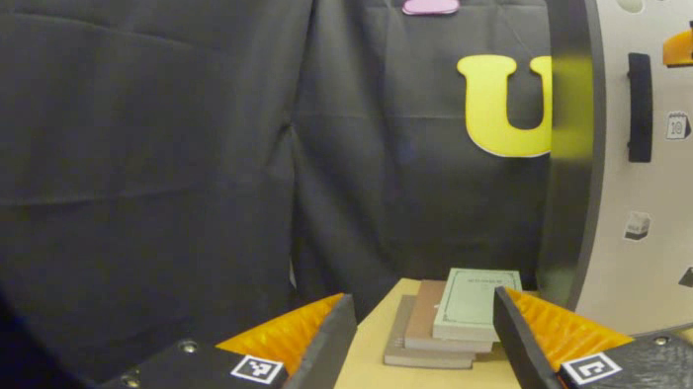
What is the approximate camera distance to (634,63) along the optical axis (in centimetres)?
23.1

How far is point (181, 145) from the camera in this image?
771mm

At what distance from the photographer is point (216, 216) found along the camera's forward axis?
35.05 inches

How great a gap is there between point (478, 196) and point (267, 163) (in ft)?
2.114

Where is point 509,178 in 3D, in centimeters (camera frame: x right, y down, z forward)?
(40.1, -3.6, 70.8)

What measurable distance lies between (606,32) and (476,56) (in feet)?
1.572

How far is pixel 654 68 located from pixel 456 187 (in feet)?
1.914

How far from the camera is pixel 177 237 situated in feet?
2.592

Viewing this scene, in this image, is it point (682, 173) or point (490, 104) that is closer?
point (682, 173)

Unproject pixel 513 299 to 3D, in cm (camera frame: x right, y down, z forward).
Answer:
(7.5, 6.2, 13.1)

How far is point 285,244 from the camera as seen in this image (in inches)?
42.61

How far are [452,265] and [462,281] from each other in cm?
19.2

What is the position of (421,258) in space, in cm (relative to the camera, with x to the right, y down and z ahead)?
(20.5, 21.3, 87.7)

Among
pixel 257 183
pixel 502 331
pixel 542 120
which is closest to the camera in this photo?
pixel 502 331

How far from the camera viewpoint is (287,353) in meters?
0.108

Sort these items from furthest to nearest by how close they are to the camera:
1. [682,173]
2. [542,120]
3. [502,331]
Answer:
[542,120] > [682,173] > [502,331]

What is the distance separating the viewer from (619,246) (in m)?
0.312

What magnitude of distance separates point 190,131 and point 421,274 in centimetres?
79.2

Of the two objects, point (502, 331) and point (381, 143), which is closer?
point (502, 331)

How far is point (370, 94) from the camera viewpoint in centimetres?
85.0

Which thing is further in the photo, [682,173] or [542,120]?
[542,120]

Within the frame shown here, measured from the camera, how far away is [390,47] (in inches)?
31.16

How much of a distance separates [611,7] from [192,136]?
961 mm
